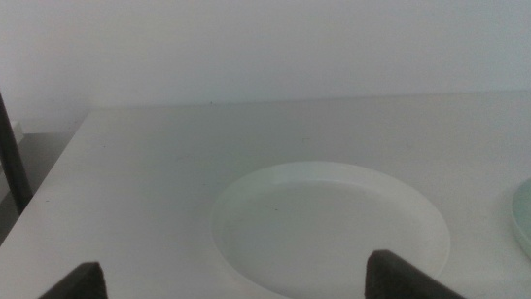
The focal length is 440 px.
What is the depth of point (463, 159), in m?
0.476
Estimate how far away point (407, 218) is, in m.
0.386
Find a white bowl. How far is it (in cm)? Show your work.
Pixel: (332, 229)
Edge pixels: (213, 233), (449, 233)
Span in the image = 449 − 213 = 236 px
Physical span ≈ 18.8 cm
Distance from the camera = focal length × physical span ÷ span in the image = 440 × 18.8 ÷ 236 = 35.1 cm
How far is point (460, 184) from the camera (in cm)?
43.2
